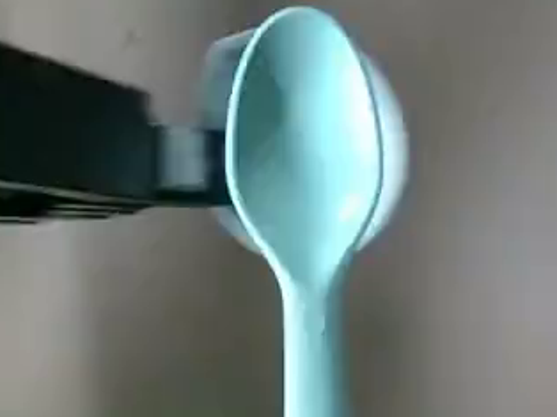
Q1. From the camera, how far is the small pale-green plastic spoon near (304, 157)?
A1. 0.154 metres.

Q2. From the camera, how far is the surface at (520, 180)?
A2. 0.334 metres.

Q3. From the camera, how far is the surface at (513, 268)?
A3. 0.347 metres.

